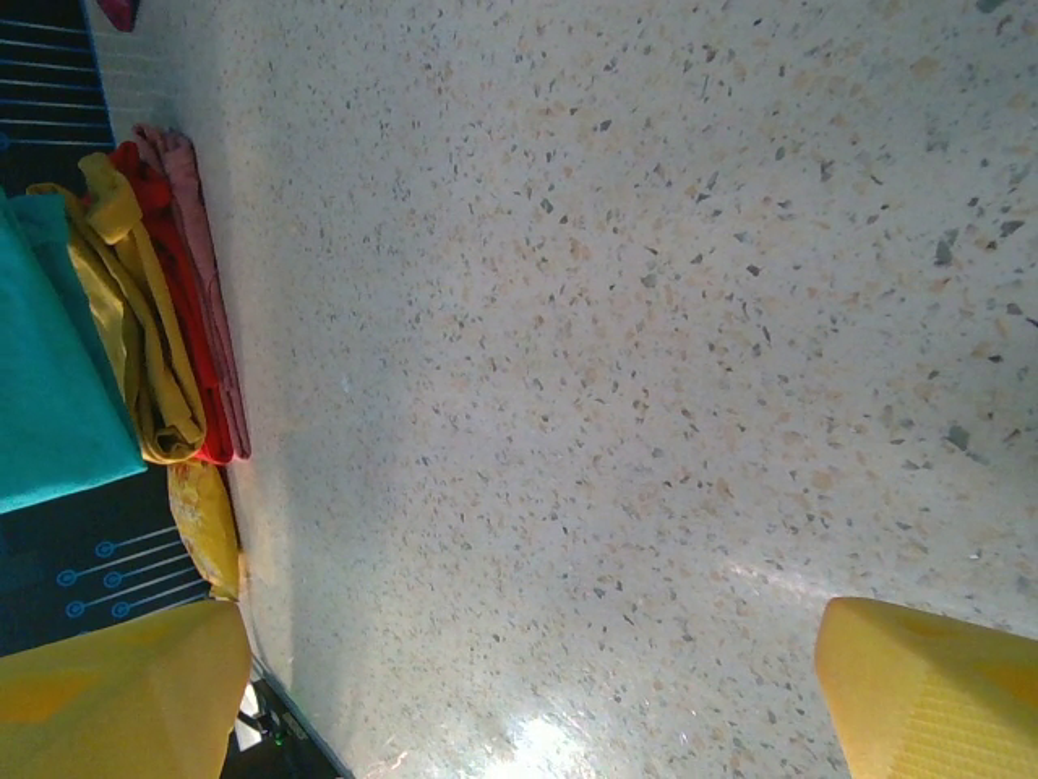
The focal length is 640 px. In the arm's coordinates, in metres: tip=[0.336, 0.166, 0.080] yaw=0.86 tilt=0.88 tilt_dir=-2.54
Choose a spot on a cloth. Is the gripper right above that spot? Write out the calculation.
Cloth: pixel (150, 185)
Where the gripper would land: (780, 498)
Error right in the picture ≈ -0.420 m
Error up in the picture ≈ 0.088 m
Picture right, in the arm's axes = (cos(yaw), sin(yaw)) = (cos(0.86), sin(0.86)) = (0.652, 0.758)
Picture up, in the arm's axes = (-sin(yaw), cos(yaw)) = (-0.758, 0.652)
Move = error right × picture right + error up × picture up = -0.420 × (0.652, 0.758) + 0.088 × (-0.758, 0.652) = (-0.341, -0.261) m
Goal = tip + move = (0.336, 0.166) + (-0.341, -0.261) = (-0.005, -0.095) m
Distance to move = √((-0.341)² + (-0.261)²) = 0.429 m
Lined up (within 0.02 m)? 0.429 ≥ 0.02, so no
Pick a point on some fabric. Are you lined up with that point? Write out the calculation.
Fabric: pixel (117, 266)
Where the gripper would land: (780, 498)
Error right in the picture ≈ -0.423 m
Error up in the picture ≈ 0.038 m
Picture right, in the arm's axes = (cos(yaw), sin(yaw)) = (cos(0.86), sin(0.86)) = (0.652, 0.758)
Picture up, in the arm's axes = (-sin(yaw), cos(yaw)) = (-0.758, 0.652)
Move = error right × picture right + error up × picture up = -0.423 × (0.652, 0.758) + 0.038 × (-0.758, 0.652) = (-0.305, -0.296) m
Goal = tip + move = (0.336, 0.166) + (-0.305, -0.296) = (0.031, -0.130) m
Distance to move = √((-0.305)² + (-0.296)²) = 0.425 m
Lined up (within 0.02 m)? 0.425 ≥ 0.02, so no
